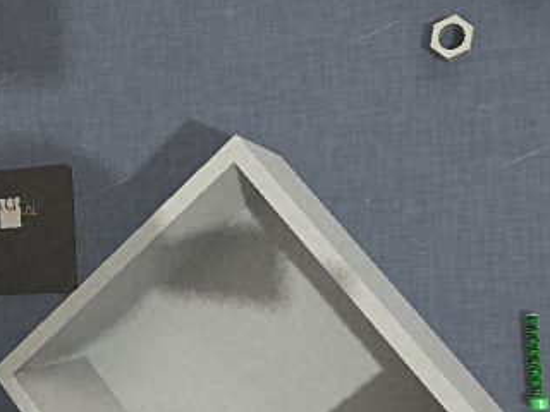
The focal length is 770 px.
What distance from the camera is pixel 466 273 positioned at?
277 mm

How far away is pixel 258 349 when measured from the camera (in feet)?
0.95

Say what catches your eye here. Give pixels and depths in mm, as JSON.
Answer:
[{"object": "bolt", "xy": [535, 366], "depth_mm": 264}, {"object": "bin", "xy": [248, 392], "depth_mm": 291}, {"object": "nut", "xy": [442, 30], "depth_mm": 280}]

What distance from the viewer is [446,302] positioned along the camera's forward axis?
0.28 metres

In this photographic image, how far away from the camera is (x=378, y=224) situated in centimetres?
28.6
